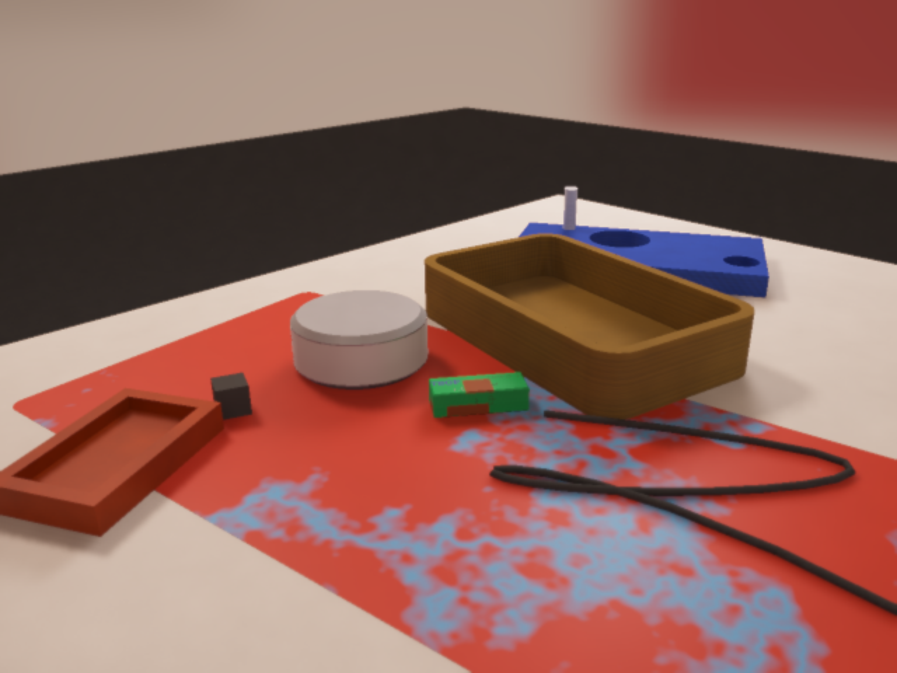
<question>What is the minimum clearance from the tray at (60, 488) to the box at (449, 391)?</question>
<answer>Roughly 0.114 m.</answer>
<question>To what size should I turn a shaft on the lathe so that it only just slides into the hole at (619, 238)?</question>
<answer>Roughly 0.052 m.</answer>
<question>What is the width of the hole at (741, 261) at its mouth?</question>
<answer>Roughly 0.028 m.</answer>
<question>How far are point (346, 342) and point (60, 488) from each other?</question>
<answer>Roughly 0.168 m.</answer>
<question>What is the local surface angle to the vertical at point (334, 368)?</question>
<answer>Roughly 0°.</answer>
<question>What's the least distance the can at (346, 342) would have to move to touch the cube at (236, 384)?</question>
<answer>Roughly 0.038 m.</answer>
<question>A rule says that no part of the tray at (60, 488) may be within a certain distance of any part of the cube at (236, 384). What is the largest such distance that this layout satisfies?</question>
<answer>Roughly 0.007 m.</answer>
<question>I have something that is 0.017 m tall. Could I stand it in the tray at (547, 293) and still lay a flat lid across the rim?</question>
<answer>Yes.</answer>
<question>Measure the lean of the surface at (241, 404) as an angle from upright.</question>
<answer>Roughly 0°.</answer>
